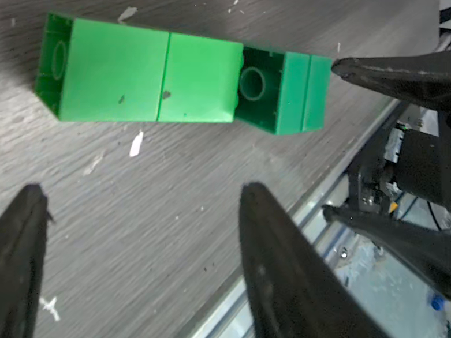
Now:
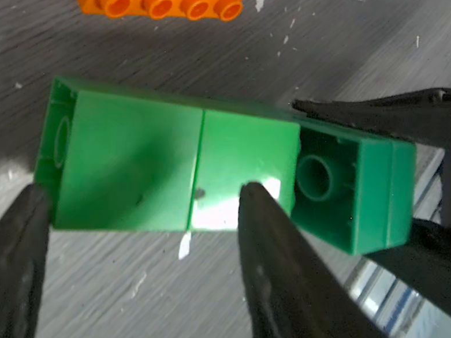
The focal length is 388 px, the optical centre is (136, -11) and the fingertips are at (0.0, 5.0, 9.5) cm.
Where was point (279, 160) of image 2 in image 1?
[227, 70]
